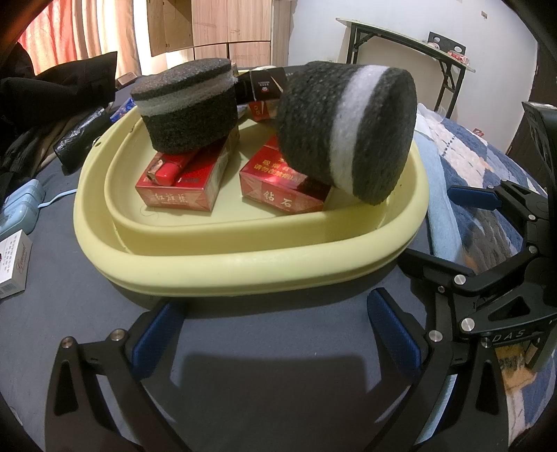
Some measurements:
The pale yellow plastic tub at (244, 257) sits 74 millimeters from the camera.
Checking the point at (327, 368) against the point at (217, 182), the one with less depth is the point at (327, 368).
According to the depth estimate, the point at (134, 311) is 103 millimeters from the camera.
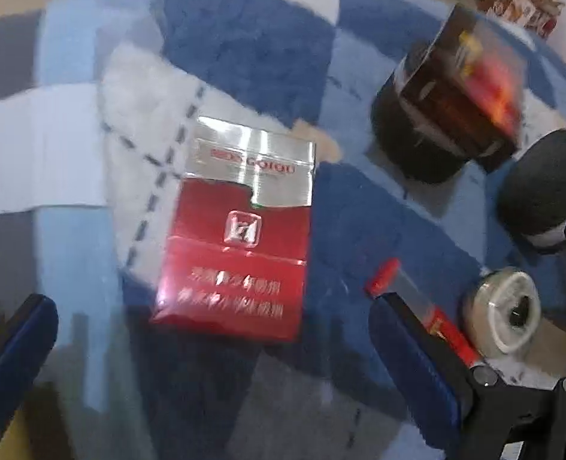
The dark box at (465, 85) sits 126 millimeters from the camera.
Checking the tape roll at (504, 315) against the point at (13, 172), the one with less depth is the point at (13, 172).
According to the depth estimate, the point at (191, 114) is 164 millimeters from the camera.
